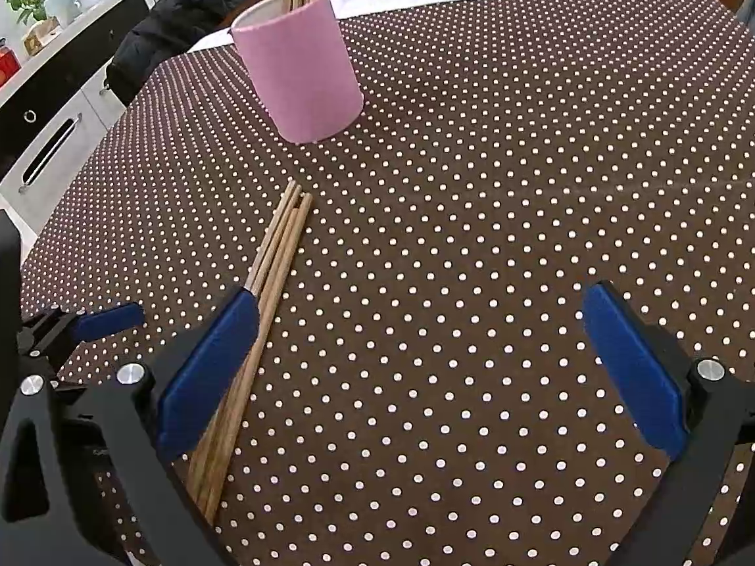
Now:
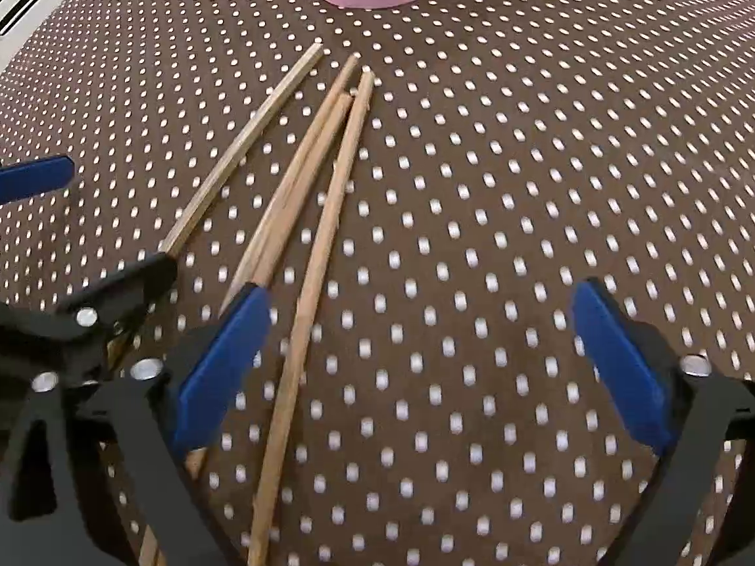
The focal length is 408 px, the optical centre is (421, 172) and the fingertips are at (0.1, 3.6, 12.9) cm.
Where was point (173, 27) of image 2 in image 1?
[184, 177]
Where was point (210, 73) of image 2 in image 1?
[221, 215]
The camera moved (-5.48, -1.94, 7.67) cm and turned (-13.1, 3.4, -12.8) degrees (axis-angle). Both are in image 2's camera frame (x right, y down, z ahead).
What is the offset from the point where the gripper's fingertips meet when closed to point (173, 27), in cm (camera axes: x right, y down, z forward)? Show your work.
In image 1: (184, 177)
Lens distortion: too large to triangulate
Depth by eye ≈ 22.6 cm
Right of the camera ≈ -16.8 cm
Down from the camera ≈ -9.8 cm
Offset = (right, down, depth) - fingertips = (-16.8, -9.8, 22.6) - (0.1, 3.6, 12.9) = (-16.9, -13.4, 9.7) cm
Between the fingers? no
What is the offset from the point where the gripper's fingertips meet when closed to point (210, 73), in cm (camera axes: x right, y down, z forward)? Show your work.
In image 1: (221, 215)
Lens distortion: too large to triangulate
Depth by eye ≈ 19.6 cm
Right of the camera ≈ -11.5 cm
Down from the camera ≈ -5.4 cm
Offset = (right, down, depth) - fingertips = (-11.5, -5.4, 19.6) - (0.1, 3.6, 12.9) = (-11.6, -9.0, 6.7) cm
Between the fingers? no
